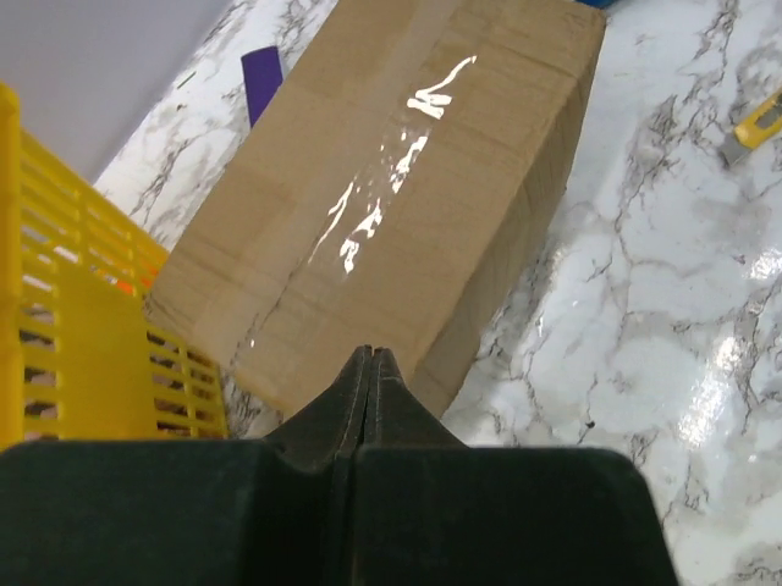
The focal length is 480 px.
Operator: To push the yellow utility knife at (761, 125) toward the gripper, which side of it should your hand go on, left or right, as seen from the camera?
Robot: Right
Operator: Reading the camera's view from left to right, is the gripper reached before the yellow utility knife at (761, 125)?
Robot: Yes
